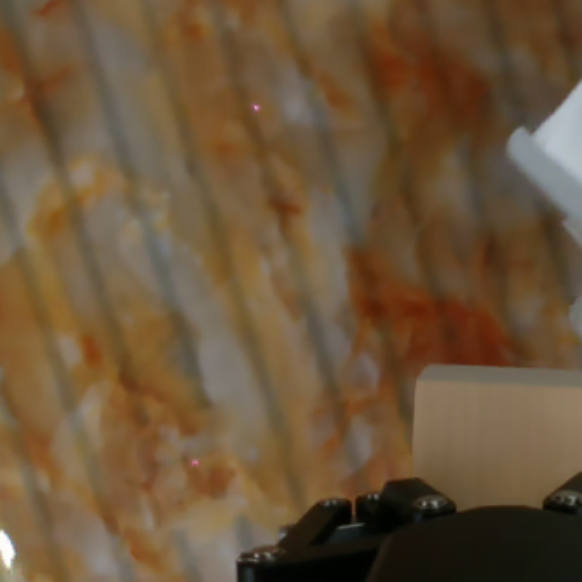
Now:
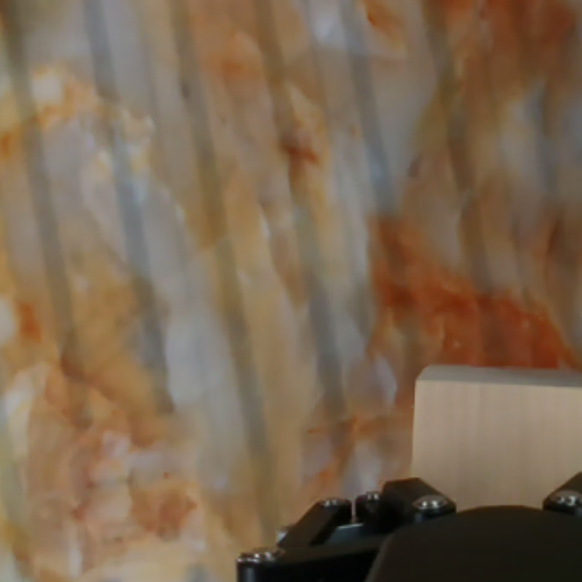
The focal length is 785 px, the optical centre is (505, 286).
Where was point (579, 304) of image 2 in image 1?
[510, 302]
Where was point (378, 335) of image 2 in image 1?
[361, 338]
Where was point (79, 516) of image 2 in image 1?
[148, 488]
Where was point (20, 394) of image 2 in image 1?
[91, 404]
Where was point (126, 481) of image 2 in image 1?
[181, 460]
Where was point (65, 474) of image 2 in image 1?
[135, 463]
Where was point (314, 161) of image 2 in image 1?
[297, 213]
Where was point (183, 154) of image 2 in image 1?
[196, 214]
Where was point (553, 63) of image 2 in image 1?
[474, 120]
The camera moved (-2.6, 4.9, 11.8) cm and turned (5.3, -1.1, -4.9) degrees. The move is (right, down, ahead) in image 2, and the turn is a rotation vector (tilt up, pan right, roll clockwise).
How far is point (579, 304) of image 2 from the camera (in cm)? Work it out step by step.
In image 1: (510, 302)
Lens distortion: small
Corrected for the turn = (510, 302) rotated by (-5.3, 1.1, 4.9) degrees = (521, 376)
Parallax in y = 376 - 304 = 72 px
Pixels from centre = 376 - 286 = 90 px
Depth = (focal length · move down - pixels from centre · move ahead) / parallax = (785 · 4.9 - 90 · 11.8) / 72 = (3846.5 - 1062) / 72 = 2784.5 / 72 = 38.7 cm
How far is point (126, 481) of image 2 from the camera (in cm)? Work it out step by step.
In image 1: (181, 460)
Lens distortion: small
Corrected for the turn = (181, 460) rotated by (-5.3, 1.1, 4.9) degrees = (174, 508)
Parallax in x = 174 - 126 = 48 px
Pixels from centre = 174 - 505 = -331 px
Depth = (focal length · move right - pixels from centre · move ahead) / parallax = (785 · (-2.6) - (-331) · 11.8) / 48 = (-2041 - (-3905.8)) / 48 = 1864.8 / 48 = 38.9 cm
